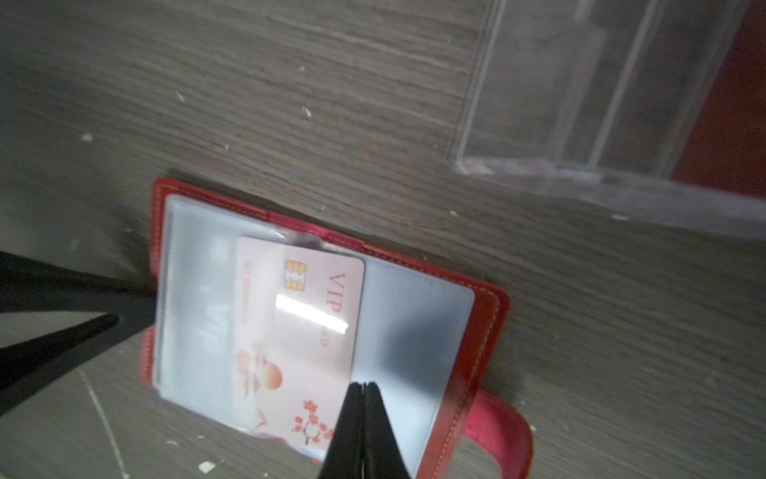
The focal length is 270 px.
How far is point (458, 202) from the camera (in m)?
0.098
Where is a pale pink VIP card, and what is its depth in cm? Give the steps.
Location: (299, 286)
Opposite edges: (276, 436), (302, 248)
Size in pixels = √((302 − 276)² + (436 − 248)²) = 190 px
Physical size ≈ 8.3 cm
Distance = focal length × physical size / size in pixels = 270 × 8.3 / 190 = 11.8 cm
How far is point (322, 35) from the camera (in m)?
0.099
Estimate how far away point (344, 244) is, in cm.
10.9
